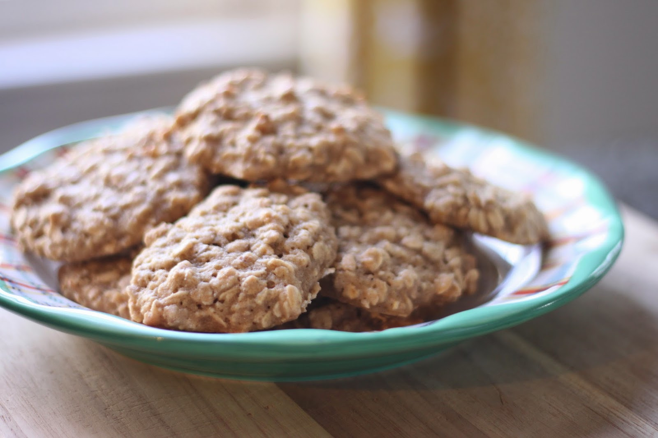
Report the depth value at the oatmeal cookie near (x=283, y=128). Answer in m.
0.335 metres or so.

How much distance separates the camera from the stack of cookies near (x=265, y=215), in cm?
Around 30.6 centimetres.

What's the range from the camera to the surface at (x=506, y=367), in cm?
The depth is 31.4 centimetres.

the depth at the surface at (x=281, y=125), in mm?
Estimated at 337 millimetres.

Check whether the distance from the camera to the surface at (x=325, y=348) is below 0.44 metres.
yes

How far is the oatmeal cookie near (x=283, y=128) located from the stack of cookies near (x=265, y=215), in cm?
Around 4.1 centimetres, point to point.

